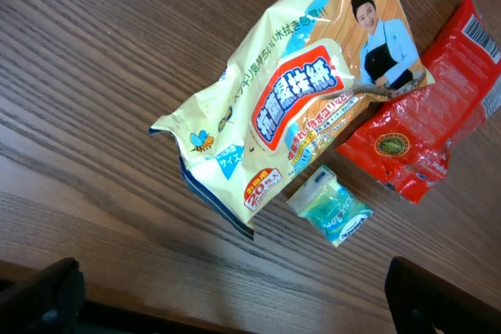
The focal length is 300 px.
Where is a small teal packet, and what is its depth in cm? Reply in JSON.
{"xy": [328, 208], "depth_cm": 27.4}
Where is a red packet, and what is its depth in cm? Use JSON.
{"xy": [426, 108], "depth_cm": 25.6}
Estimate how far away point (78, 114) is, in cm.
22.3
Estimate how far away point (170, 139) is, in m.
0.248
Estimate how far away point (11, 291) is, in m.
0.071
